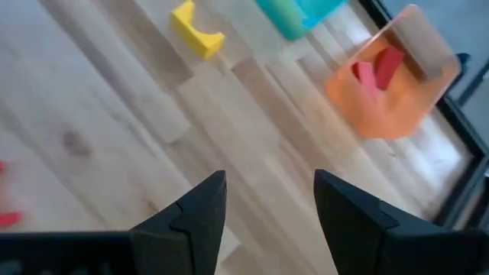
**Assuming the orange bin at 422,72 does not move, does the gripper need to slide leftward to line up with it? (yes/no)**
no

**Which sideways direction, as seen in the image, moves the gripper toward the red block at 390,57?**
right

